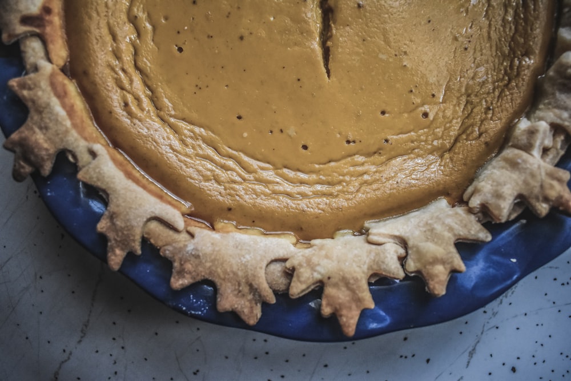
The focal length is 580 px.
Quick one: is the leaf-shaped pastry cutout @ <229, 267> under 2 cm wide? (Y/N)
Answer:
N
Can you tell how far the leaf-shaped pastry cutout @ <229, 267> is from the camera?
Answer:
24.8 cm
